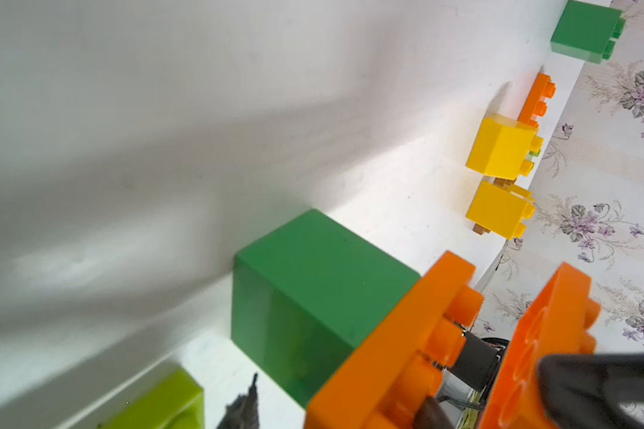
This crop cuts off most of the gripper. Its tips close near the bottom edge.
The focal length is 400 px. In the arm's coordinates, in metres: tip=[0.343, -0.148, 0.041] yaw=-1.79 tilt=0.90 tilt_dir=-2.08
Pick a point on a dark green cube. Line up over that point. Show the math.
Dark green cube: pixel (314, 295)
Going straight down, the gripper lands at: (291, 374)
Offset right in the image ≈ 0.010 m
Offset up in the image ≈ 0.021 m
Image right, in the arm's axes = (cos(yaw), sin(yaw)) = (cos(-1.79), sin(-1.79)) = (-0.217, -0.976)
Image up, in the arm's axes = (-sin(yaw), cos(yaw)) = (0.976, -0.217)
Move = offset right × image right + offset up × image up = 0.010 × (-0.217, -0.976) + 0.021 × (0.976, -0.217) = (0.018, -0.014) m
Goal = tip + move = (0.343, -0.148) + (0.018, -0.014) = (0.361, -0.162) m
Distance to move = √(0.018² + (-0.014)²) = 0.023 m
Lined up to begin with (within 0.02 m)? 0.023 ≥ 0.02, so no
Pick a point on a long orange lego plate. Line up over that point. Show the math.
Long orange lego plate: pixel (365, 395)
Going straight down, the gripper lands at: (291, 374)
Offset right in the image ≈ -0.001 m
Offset up in the image ≈ 0.022 m (as if seen from straight overhead; perspective puts the point's pixel below the landing spot)
Image right, in the arm's axes = (cos(yaw), sin(yaw)) = (cos(-1.79), sin(-1.79)) = (-0.217, -0.976)
Image up, in the arm's axes = (-sin(yaw), cos(yaw)) = (0.976, -0.217)
Move = offset right × image right + offset up × image up = -0.001 × (-0.217, -0.976) + 0.022 × (0.976, -0.217) = (0.022, -0.004) m
Goal = tip + move = (0.343, -0.148) + (0.022, -0.004) = (0.365, -0.152) m
Distance to move = √(0.022² + (-0.004)²) = 0.022 m
Lined up to begin with (within 0.02 m)? 0.022 ≥ 0.02, so no
